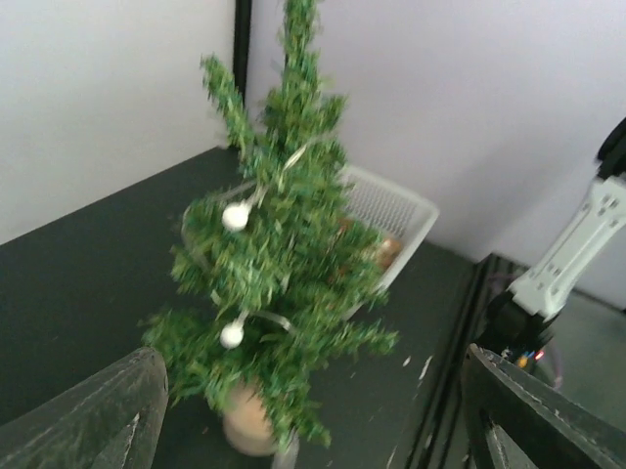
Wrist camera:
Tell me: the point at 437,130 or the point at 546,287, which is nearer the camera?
the point at 546,287

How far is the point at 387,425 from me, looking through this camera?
52.1 cm

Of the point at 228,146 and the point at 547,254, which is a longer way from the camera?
the point at 228,146

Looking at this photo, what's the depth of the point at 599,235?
46.5 cm

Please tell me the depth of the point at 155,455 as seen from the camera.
44.2 cm

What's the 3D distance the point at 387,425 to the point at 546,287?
28.4 cm

